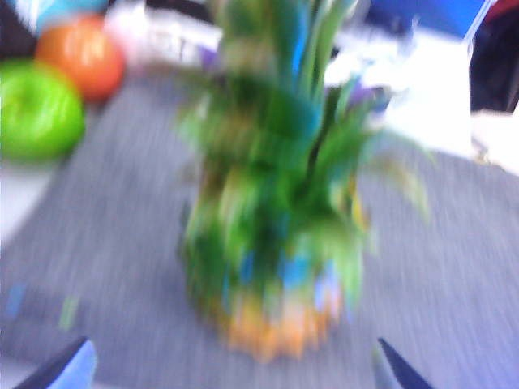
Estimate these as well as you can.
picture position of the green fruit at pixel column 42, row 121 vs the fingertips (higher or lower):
higher
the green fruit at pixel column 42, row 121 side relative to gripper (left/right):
left
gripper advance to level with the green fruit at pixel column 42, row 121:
214 millimetres
